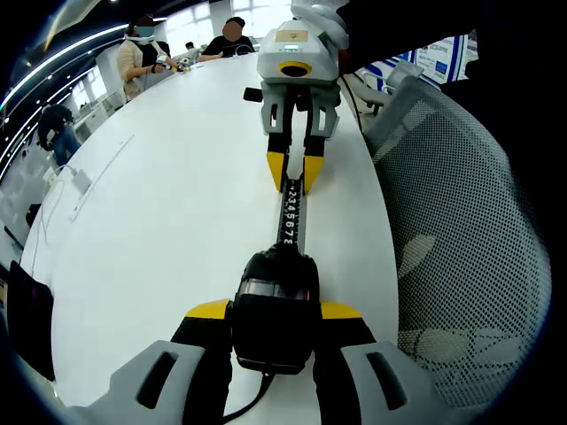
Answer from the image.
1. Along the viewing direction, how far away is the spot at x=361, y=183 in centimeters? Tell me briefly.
That's 24 cm.
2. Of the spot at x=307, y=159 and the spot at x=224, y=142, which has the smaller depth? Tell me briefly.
The spot at x=307, y=159, by the look of it.
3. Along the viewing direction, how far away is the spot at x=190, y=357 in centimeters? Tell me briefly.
The depth is 5 cm.
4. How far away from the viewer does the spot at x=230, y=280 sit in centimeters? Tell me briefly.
I'd estimate 18 cm.
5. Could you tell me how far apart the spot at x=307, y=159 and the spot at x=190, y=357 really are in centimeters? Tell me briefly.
20 cm
